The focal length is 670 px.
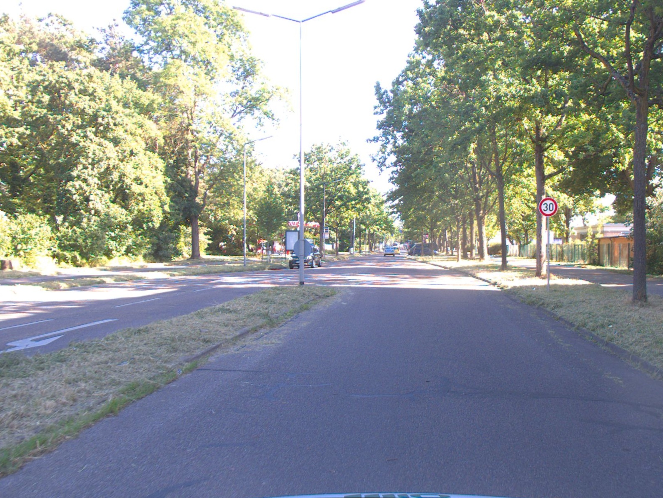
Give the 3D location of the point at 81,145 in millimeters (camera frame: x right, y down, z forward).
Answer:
(-14996, -5954, 40954)

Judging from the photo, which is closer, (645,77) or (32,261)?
(645,77)

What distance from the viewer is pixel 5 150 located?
4335 centimetres

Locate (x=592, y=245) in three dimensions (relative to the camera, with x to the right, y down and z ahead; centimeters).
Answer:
(1883, -20, 4741)

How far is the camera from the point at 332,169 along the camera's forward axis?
260 ft

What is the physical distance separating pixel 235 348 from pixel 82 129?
3586 centimetres

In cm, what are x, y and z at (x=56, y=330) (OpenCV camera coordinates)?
(-507, 143, 1262)

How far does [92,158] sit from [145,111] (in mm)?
11094

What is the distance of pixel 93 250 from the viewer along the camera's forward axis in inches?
1638

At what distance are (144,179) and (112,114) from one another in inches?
236

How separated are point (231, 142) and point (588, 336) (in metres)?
45.6

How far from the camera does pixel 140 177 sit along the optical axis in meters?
47.3

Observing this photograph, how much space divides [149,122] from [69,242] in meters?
12.6

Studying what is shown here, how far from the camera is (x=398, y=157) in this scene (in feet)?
173

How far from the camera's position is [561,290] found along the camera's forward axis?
1995cm

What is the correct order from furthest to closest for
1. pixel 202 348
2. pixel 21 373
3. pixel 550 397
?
pixel 202 348 → pixel 21 373 → pixel 550 397

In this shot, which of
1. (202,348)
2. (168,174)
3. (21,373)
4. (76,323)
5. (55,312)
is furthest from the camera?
(168,174)

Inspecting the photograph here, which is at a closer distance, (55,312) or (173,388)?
(173,388)

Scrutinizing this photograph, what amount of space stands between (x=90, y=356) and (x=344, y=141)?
72.0m

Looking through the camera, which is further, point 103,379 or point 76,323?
point 76,323

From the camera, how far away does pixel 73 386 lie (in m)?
6.95

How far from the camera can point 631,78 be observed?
1432 cm

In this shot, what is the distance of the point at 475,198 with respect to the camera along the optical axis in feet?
166
